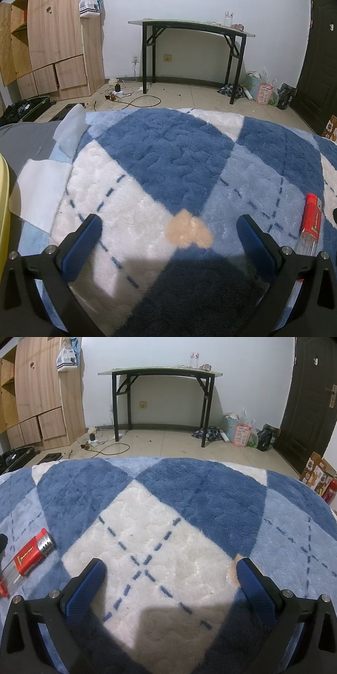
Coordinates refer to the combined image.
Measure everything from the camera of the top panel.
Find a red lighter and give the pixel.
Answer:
[311, 220]

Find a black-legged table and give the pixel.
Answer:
(193,25)

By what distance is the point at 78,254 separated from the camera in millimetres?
69

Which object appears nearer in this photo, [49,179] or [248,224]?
[248,224]

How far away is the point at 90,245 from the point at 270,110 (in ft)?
5.80

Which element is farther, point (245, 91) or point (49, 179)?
point (245, 91)

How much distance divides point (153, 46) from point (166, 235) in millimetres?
1735

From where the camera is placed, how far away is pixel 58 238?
9.3cm

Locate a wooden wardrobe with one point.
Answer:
(49, 47)

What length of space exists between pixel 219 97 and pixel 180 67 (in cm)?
54.1

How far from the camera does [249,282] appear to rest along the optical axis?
0.251 ft

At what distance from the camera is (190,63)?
1.42 meters

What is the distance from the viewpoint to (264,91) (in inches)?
51.15

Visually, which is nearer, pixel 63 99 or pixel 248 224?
pixel 248 224

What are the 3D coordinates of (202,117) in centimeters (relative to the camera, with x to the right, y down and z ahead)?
(3.9, -5.9, 17.7)

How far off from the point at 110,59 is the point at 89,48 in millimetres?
358

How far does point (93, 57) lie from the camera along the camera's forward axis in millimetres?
1167

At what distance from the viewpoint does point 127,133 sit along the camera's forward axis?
0.16 metres

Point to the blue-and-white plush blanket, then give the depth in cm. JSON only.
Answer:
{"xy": [165, 156], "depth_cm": 14.3}

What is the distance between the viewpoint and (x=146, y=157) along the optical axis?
14.2 centimetres

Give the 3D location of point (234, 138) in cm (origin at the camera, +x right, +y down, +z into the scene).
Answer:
(6.8, -3.1, 15.6)
